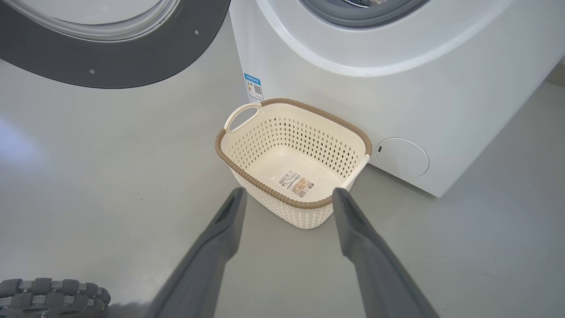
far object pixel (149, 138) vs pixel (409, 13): Pixel (149, 138)
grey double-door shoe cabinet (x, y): Grey double-door shoe cabinet not visible
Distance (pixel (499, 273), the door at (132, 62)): 719 mm
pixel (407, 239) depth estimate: 390 mm
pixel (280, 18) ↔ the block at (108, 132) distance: Not visible
